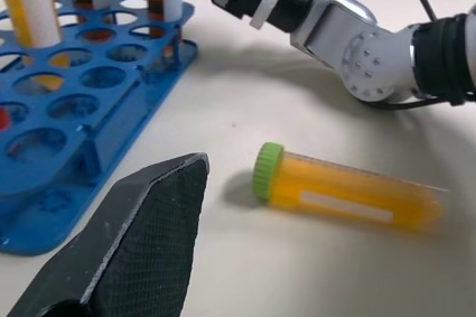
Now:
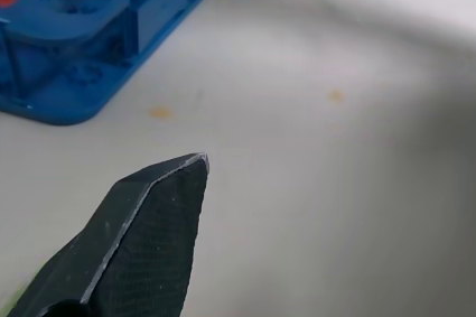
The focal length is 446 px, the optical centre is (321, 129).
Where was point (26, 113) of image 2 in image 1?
[3, 249]
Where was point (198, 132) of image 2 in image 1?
hidden
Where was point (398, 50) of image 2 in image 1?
[348, 123]
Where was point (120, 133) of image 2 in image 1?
hidden
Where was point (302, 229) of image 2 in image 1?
out of view
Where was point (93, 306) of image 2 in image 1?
on the gripper
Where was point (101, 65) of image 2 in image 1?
[69, 189]
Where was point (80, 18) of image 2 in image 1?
[39, 165]
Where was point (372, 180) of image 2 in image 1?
[313, 271]
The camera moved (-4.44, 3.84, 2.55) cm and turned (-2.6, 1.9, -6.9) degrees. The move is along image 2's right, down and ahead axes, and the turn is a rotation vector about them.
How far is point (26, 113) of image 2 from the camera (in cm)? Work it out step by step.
Same point in image 1: (3, 249)
Lens distortion: too large to triangulate
Estimated depth ≈ 19.5 cm
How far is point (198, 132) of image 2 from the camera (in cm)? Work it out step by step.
Same point in image 1: hidden, so can't triangulate
Estimated depth ≈ 21.3 cm
